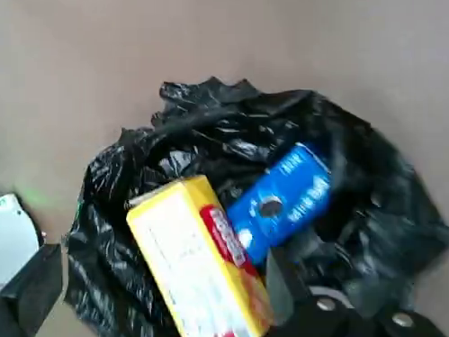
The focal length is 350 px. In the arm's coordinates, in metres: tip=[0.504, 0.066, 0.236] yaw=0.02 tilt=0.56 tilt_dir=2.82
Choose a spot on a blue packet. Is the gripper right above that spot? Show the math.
Blue packet: at (282, 199)
Where the gripper would land: (281, 202)
Gap right in the picture: about 0.001 m
Gap up in the picture: about 0.002 m
Picture right, in the arm's axes = (cos(yaw), sin(yaw)) = (cos(0.02), sin(0.02)) = (1.000, 0.020)
Picture up, in the arm's axes = (-sin(yaw), cos(yaw)) = (-0.020, 1.000)
Move = gap right * picture right + gap up * picture up = 0.001 * (1.000, 0.020) + 0.002 * (-0.020, 1.000) = (0.001, 0.002) m
Goal = tip + move = (0.504, 0.066) + (0.001, 0.002) = (0.505, 0.068) m
Length of the move = sqrt(0.001^2 + 0.002^2) = 0.002 m
Lined up (within 0.02 m)? 0.002 < 0.02, so yes
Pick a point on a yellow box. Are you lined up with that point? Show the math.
Yellow box: at (196, 266)
Where the gripper would land: (281, 202)
Gap right in the picture: about -0.072 m
Gap up in the picture: about -0.061 m
Picture right, in the arm's axes = (cos(yaw), sin(yaw)) = (cos(0.02), sin(0.02)) = (1.000, 0.020)
Picture up, in the arm's axes = (-sin(yaw), cos(yaw)) = (-0.020, 1.000)
Move = gap right * picture right + gap up * picture up = -0.072 * (1.000, 0.020) + (-0.061) * (-0.020, 1.000) = (-0.071, -0.062) m
Goal = tip + move = (0.504, 0.066) + (-0.071, -0.062) = (0.433, 0.004) m
Length of the move = sqrt((-0.071)^2 + (-0.062)^2) = 0.094 m
Lined up (within 0.02 m)? 0.094 >= 0.02, so no
